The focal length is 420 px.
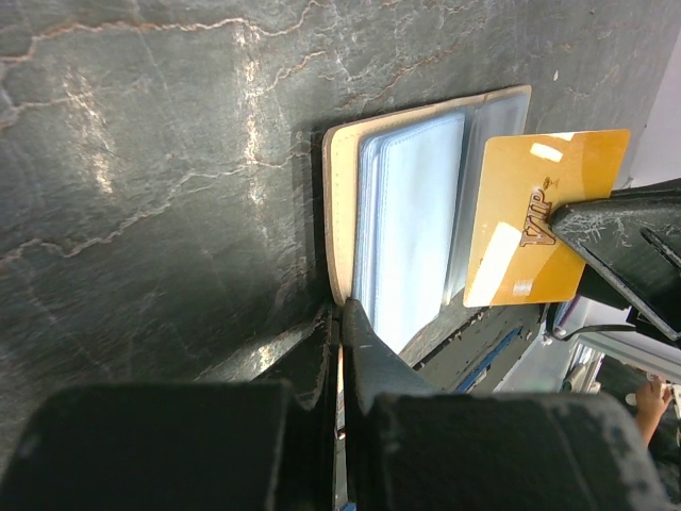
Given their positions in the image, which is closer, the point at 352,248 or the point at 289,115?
the point at 289,115

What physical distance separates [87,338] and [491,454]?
0.089 meters

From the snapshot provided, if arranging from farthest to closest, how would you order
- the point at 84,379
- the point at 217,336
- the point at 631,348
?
1. the point at 631,348
2. the point at 217,336
3. the point at 84,379

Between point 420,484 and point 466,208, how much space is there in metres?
0.178

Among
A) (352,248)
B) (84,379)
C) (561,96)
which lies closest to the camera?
(84,379)

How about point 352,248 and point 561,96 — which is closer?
point 352,248

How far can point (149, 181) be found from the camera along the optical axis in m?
0.088

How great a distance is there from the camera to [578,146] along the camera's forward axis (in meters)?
0.160

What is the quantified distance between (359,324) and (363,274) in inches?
1.09

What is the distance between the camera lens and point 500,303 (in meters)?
0.201

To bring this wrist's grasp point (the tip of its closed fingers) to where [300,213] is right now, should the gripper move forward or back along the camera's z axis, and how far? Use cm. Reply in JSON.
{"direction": "back", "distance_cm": 2.3}

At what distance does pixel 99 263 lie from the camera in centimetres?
8.6

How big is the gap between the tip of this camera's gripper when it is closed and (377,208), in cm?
4.0

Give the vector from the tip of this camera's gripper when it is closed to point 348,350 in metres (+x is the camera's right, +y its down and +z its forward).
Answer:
(0.002, 0.003, -0.049)

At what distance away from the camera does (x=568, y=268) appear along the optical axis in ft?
0.622

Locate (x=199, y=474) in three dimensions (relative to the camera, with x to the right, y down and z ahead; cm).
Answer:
(-1.1, 1.6, 3.0)

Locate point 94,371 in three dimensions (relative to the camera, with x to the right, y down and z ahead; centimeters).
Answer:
(-5.7, 2.6, 9.3)

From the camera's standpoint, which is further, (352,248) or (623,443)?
(352,248)

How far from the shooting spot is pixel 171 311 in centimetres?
10.3

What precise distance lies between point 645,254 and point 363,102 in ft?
0.456

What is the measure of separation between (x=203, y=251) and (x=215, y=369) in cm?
3.8

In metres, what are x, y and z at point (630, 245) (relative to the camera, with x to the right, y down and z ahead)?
(0.120, -0.005, 0.174)

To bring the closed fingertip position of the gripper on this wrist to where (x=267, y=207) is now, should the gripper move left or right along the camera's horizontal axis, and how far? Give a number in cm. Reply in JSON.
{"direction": "left", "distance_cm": 2.0}

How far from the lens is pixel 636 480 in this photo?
0.096 ft

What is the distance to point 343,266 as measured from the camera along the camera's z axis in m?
0.138

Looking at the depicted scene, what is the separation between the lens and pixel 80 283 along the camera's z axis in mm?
85

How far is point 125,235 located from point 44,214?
0.015 m
